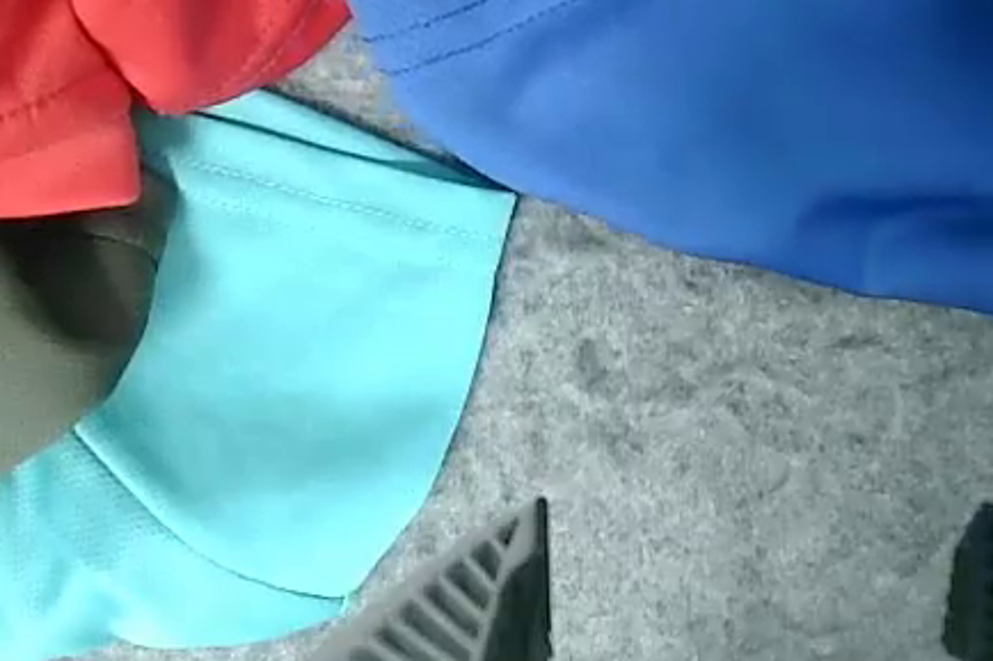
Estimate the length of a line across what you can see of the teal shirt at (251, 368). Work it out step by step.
Real span ≈ 12.7 cm
Edge pixels: (92, 647), (383, 139)
Span in the image = √((383 - 92)² + (647 - 139)²) = 585 px
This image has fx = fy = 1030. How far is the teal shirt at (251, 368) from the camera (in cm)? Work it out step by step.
Depth = focal length × real span / span in the image = 1030 × 12.7 / 585 = 22.4 cm
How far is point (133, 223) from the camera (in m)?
0.204
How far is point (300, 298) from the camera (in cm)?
21.9
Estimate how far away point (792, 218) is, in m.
0.220
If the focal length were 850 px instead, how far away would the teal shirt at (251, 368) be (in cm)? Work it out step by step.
Depth = focal length × real span / span in the image = 850 × 12.7 / 585 = 18.5 cm
